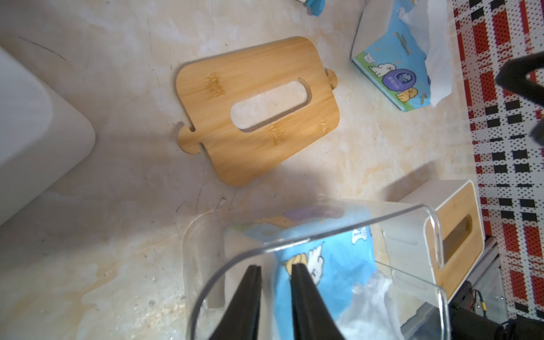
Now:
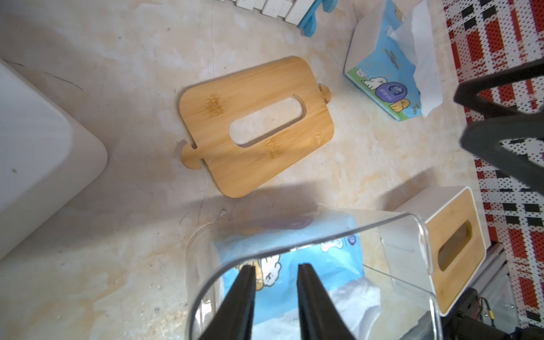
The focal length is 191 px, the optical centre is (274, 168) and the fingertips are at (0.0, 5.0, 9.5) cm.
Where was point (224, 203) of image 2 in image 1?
[224, 191]
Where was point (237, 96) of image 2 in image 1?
[239, 77]
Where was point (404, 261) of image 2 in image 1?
[406, 254]
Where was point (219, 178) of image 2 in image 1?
[219, 165]
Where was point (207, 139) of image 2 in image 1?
[206, 122]
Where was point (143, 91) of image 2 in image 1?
[136, 65]
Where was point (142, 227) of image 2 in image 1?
[135, 215]
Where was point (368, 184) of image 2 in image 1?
[371, 175]
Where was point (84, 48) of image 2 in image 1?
[67, 12]
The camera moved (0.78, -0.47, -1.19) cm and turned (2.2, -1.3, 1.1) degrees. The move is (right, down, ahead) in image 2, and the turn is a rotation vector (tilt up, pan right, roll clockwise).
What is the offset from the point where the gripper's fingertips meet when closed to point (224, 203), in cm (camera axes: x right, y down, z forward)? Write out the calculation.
In image 1: (224, 191)
Lens distortion: small
Corrected for the turn = (224, 191) rotated by (-2.2, 1.3, -1.1) degrees = (229, 199)
Parallax in x = 229 - 224 = 5 px, too small to triangulate
Depth ≈ 19.0 cm
Right of the camera ≈ -5.0 cm
Down from the camera ≈ 3.3 cm
From the fingertips = (right, down, depth) - fingertips = (-5.0, 3.3, 19.0) - (0.0, 5.0, 9.5) = (-5.0, -1.7, 9.5) cm
Would closing now pinch that exact spot? no
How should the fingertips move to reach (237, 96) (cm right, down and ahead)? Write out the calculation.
In image 1: (239, 77)
Lens distortion: small
Corrected for the turn = (239, 77) rotated by (-2.2, 1.3, -1.1) degrees = (242, 87)
Parallax in y = 87 - 96 = -9 px, too small to triangulate
Depth ≈ 20.1 cm
Right of the camera ≈ -4.0 cm
Down from the camera ≈ -7.0 cm
From the fingertips = (right, down, depth) - fingertips = (-4.0, -7.0, 20.1) - (0.0, 5.0, 9.5) = (-4.0, -12.0, 10.6) cm
Would closing now pinch that exact spot? no
